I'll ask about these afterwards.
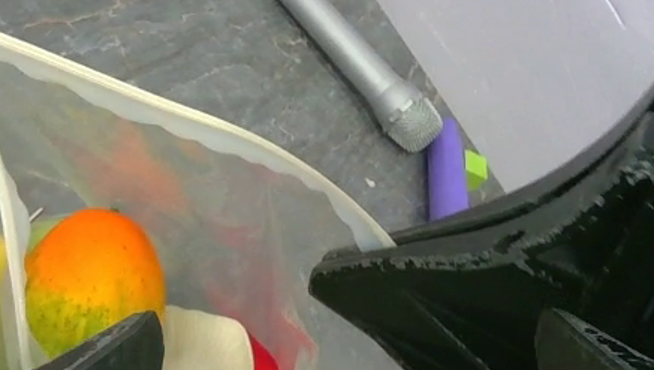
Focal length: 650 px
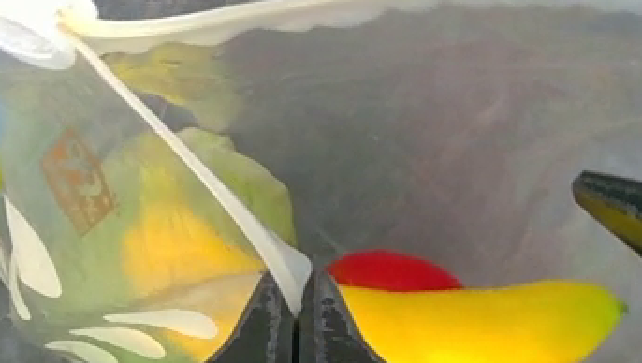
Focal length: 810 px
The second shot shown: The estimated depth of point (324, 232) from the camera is 37.7cm.
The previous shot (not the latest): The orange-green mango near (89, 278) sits 22.7cm from the camera.
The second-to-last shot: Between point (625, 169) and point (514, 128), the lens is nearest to point (625, 169).
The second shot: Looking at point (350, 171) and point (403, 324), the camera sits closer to point (403, 324).
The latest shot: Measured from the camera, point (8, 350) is 35.6cm away.
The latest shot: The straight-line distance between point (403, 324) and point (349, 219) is 16.3cm.
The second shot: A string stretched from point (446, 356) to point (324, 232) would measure 17.0cm.
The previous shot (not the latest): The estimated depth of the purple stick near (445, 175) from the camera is 55.3cm.
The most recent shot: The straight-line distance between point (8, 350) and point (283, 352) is 29.1cm.
